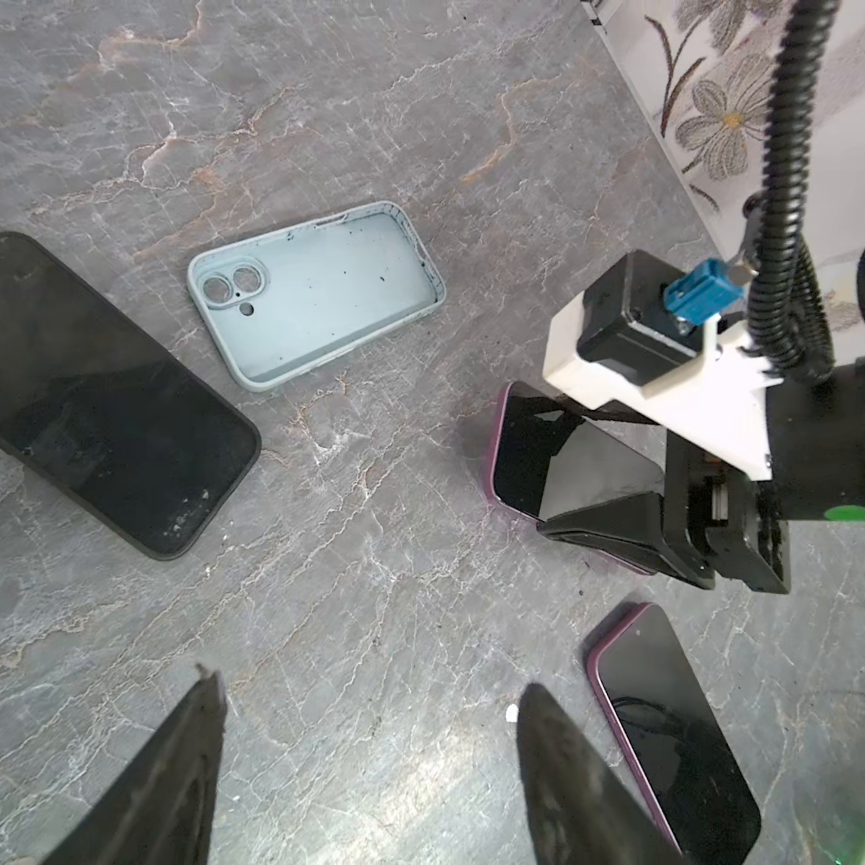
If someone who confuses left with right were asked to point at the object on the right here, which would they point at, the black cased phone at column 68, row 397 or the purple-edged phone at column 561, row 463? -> The black cased phone.
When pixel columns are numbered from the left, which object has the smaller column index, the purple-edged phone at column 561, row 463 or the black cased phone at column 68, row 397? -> The black cased phone.
